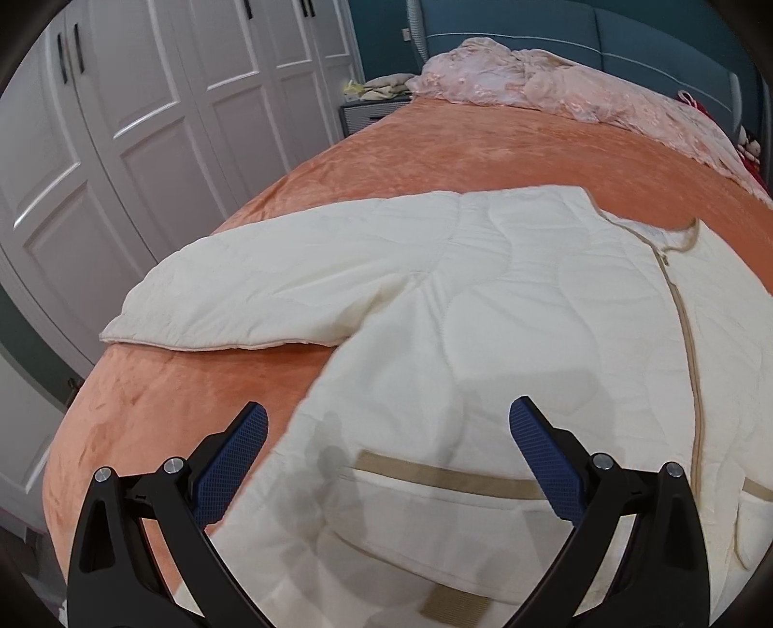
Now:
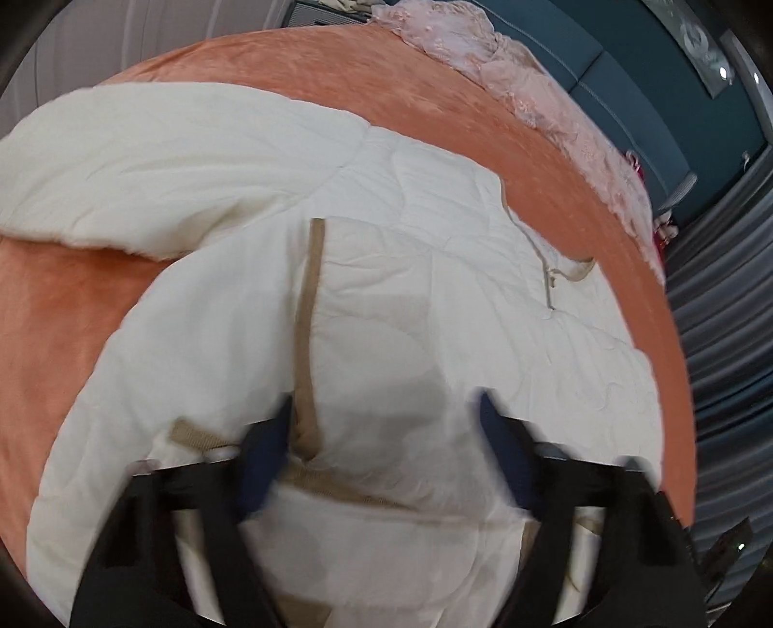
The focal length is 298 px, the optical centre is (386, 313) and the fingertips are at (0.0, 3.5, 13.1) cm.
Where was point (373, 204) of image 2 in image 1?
[485, 258]
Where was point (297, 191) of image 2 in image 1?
[423, 268]
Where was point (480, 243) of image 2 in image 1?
[587, 254]
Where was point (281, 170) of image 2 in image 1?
[404, 257]
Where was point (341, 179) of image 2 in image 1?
[453, 248]
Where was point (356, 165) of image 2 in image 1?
[461, 232]
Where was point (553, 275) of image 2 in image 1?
[665, 253]
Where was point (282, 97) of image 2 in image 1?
[379, 199]
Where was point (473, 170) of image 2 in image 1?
[558, 193]
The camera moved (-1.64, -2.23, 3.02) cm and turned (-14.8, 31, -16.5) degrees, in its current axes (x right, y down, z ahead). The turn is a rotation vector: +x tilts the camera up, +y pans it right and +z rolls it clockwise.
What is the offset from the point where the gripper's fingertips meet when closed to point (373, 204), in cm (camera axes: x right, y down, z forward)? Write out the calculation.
Match in image 1: (485, 258)
Lens distortion: too large to triangulate
Estimated depth ≈ 18.8 cm
Right of the camera ≈ -0.9 cm
Down from the camera ≈ -7.2 cm
Offset = (right, down, depth) - fingertips = (-0.9, -7.2, 18.8) - (0.0, 3.5, 13.1) = (-0.9, -10.7, 5.7) cm
Would the fingertips close on that exact spot? no
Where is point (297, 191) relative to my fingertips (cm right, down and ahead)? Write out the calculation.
Match in image 1: (423, 268)
Lens distortion: too large to triangulate
Estimated depth ≈ 16.1 cm
Right of the camera ≈ -5.3 cm
Down from the camera ≈ -7.3 cm
Offset = (right, down, depth) - fingertips = (-5.3, -7.3, 16.1) - (0.0, 3.5, 13.1) = (-5.3, -10.8, 3.0) cm
Would the fingertips close on that exact spot? no
